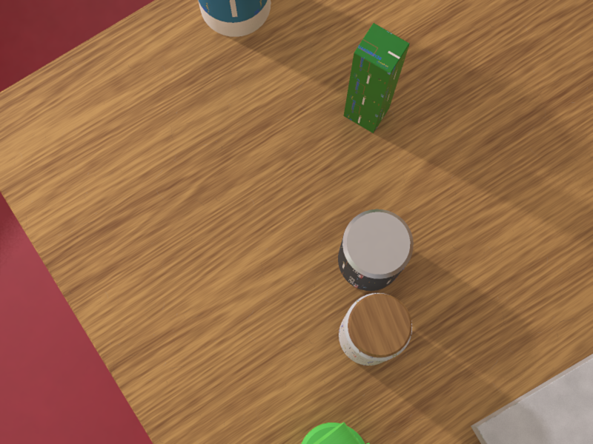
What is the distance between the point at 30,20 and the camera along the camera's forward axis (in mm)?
1818

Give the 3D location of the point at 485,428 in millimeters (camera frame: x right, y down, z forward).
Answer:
(205, 224, 920)

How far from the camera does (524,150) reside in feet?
3.340

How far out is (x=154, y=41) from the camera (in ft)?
3.435

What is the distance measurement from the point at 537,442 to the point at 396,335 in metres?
0.223

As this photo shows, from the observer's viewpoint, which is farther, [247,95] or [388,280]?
[247,95]

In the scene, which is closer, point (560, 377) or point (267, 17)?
point (560, 377)

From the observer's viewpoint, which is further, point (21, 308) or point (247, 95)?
point (21, 308)

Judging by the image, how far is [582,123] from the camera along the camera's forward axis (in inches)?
40.35

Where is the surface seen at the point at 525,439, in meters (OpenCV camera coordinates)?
(0.247, 0.235, 0.917)

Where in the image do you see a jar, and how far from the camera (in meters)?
[375,329], 0.831 meters

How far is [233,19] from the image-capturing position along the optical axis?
1000 millimetres

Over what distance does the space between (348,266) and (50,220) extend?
0.362 meters

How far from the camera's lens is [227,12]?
38.65 inches

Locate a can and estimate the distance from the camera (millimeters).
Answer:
[374,249], 882 millimeters

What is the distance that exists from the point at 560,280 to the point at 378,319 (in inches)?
10.78

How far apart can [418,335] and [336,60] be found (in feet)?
1.140

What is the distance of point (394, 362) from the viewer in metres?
0.967

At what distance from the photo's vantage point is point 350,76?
0.899 m
